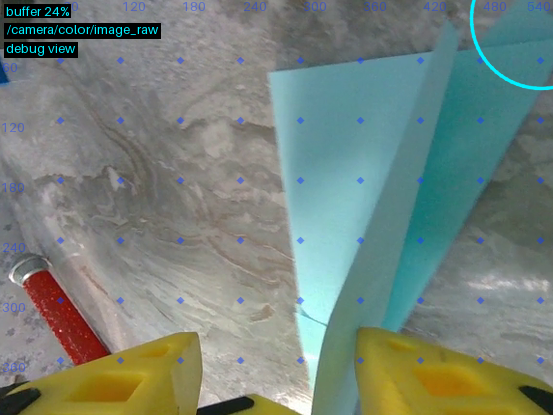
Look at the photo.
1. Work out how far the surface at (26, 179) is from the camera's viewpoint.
47.3 cm
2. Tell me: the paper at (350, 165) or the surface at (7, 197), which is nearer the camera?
The paper at (350, 165)
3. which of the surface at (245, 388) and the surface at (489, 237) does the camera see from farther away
The surface at (245, 388)
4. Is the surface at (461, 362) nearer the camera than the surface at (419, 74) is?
Yep
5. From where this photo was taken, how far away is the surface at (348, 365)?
10.5 cm
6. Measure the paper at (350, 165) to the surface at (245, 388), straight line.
18.5 cm
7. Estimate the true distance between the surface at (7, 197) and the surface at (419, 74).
73.6 cm
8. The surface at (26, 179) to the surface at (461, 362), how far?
53.9 cm
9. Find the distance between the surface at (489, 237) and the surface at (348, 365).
5.2 cm
